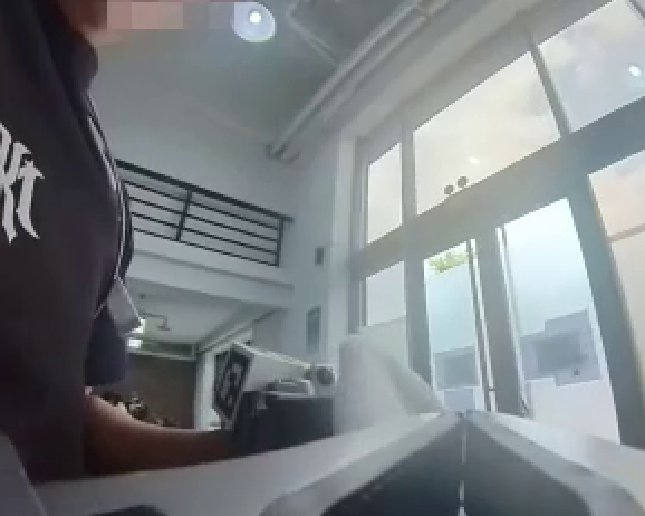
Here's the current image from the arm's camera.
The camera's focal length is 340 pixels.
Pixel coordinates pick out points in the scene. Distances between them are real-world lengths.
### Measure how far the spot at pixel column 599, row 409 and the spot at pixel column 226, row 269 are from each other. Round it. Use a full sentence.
The distance of the spot at pixel column 599, row 409 from the spot at pixel column 226, row 269 is about 13 feet.

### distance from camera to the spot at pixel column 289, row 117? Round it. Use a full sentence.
The spot at pixel column 289, row 117 lies at roughly 17 feet from the camera.

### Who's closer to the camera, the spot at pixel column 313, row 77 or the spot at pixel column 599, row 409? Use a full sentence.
Comparing the spot at pixel column 313, row 77 and the spot at pixel column 599, row 409, the smaller distance from the camera belongs to the spot at pixel column 599, row 409.

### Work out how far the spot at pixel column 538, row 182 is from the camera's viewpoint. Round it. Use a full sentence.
The distance between the lens and the spot at pixel column 538, row 182 is 7 feet.

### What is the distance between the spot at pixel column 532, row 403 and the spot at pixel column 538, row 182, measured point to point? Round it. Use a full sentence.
Measured in 3D, the distance from the spot at pixel column 532, row 403 to the spot at pixel column 538, row 182 is 5 feet.

